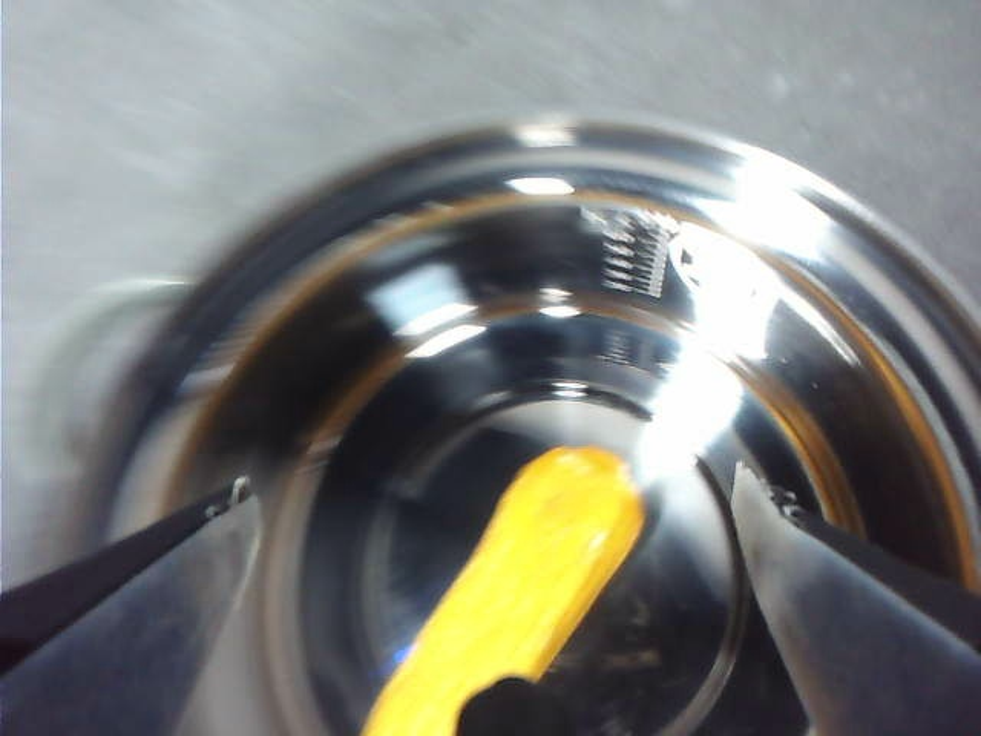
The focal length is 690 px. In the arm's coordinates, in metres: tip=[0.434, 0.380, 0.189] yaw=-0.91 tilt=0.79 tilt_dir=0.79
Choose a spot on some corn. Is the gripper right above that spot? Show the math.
Corn: at (514, 591)
Where the gripper would land: (531, 554)
Error right in the image ≈ -0.005 m
Error up in the image ≈ -0.010 m
Image right, in the arm's axes = (cos(yaw), sin(yaw)) = (cos(-0.91), sin(-0.91)) = (0.614, -0.790)
Image up, in the arm's axes = (-sin(yaw), cos(yaw)) = (0.790, 0.614)
Move = error right · image right + error up · image up = -0.005 · (0.614, -0.790) + (-0.010) · (0.790, 0.614) = (-0.011, -0.002) m
Target = tip + move = (0.434, 0.380) + (-0.011, -0.002) = (0.423, 0.378) m
Distance to move = √((-0.011)² + (-0.002)²) = 0.011 m
Lined up (within 0.02 m)? 0.011 < 0.02, so yes
